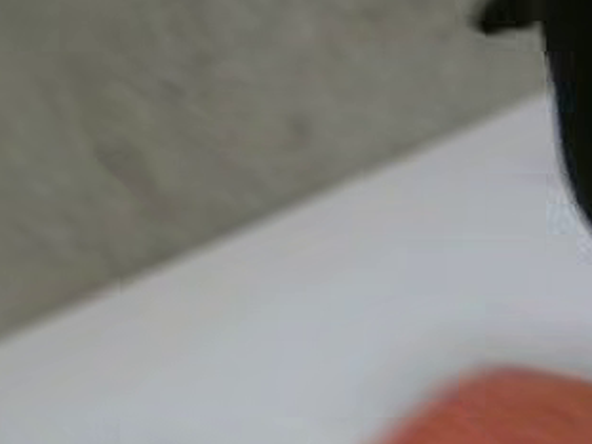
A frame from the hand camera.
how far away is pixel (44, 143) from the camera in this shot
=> 63.3cm.
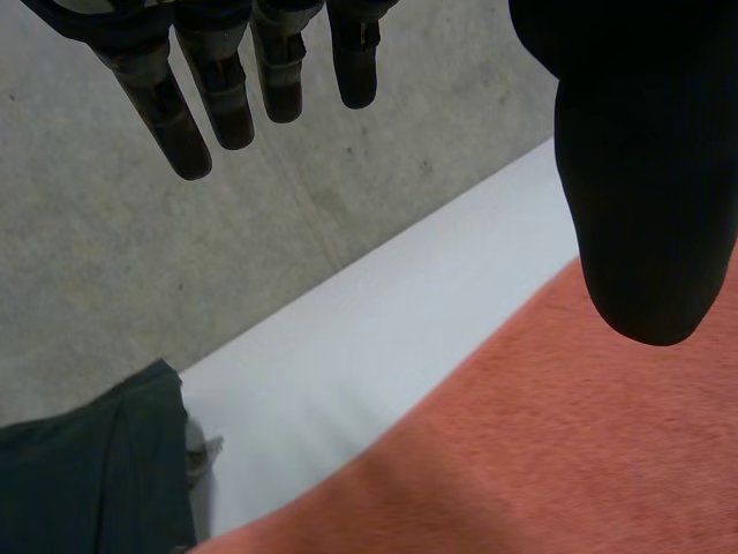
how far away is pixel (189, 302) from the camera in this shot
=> 60.7cm.
